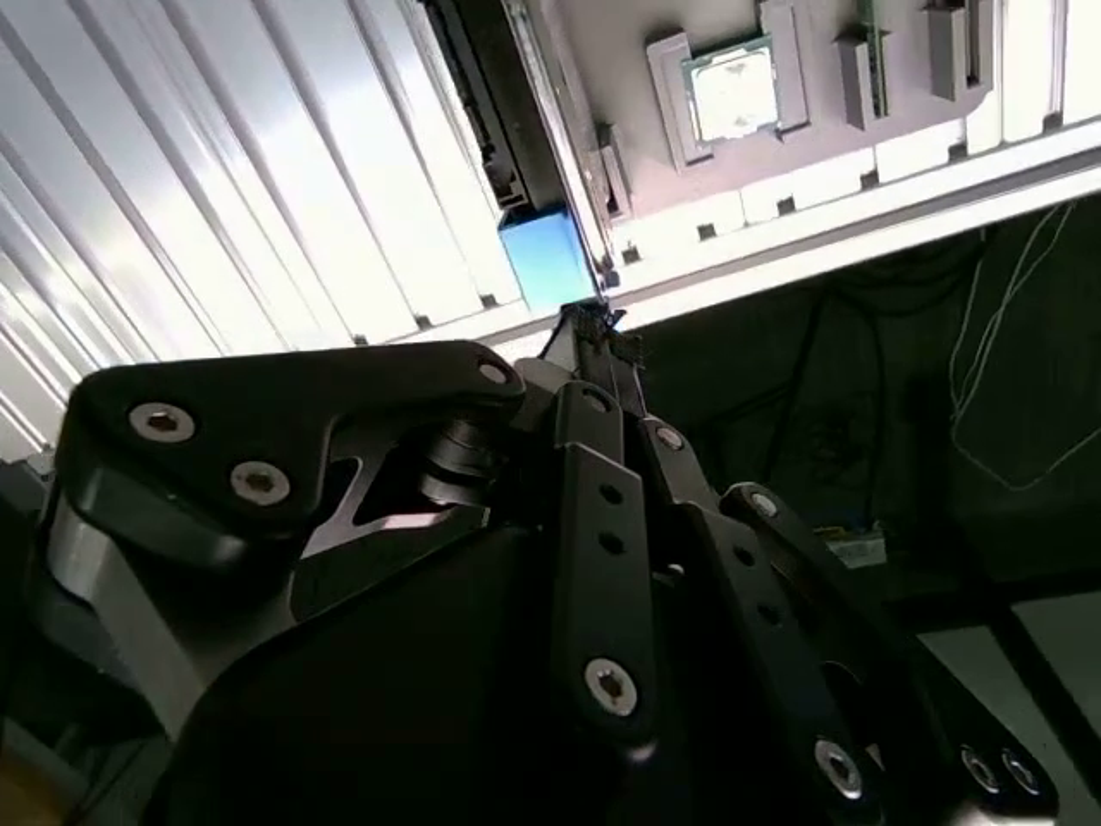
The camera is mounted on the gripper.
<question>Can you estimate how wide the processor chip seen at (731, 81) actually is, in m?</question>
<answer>0.036 metres</answer>
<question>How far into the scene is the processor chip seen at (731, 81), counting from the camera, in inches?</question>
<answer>Maybe 11.2 inches.</answer>
